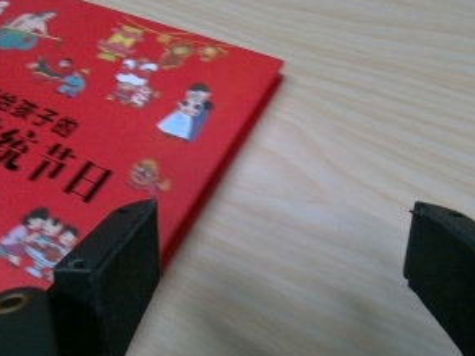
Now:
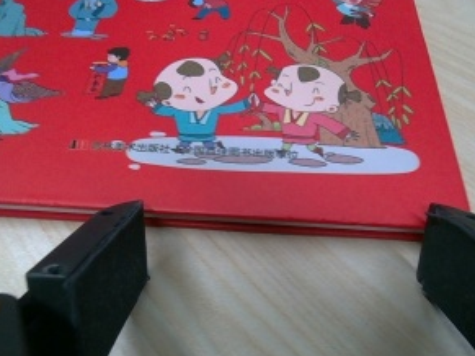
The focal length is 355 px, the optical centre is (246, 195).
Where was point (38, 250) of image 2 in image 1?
out of view
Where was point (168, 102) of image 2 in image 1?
out of view
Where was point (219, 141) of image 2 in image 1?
out of view
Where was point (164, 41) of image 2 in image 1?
out of view
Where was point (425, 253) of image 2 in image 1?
on the gripper
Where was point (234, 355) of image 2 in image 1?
out of view
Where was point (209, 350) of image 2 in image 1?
out of view
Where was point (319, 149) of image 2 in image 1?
out of view
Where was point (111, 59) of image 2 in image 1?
out of view
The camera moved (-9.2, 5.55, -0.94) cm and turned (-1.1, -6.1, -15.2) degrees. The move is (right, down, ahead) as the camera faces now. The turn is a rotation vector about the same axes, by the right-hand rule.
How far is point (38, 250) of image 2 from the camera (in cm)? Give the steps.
Same point in image 1: out of view, so can't triangulate
Depth ≈ 9.9 cm
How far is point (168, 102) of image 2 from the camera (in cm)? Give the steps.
Same point in image 1: out of view, so can't triangulate
Depth ≈ 11.5 cm
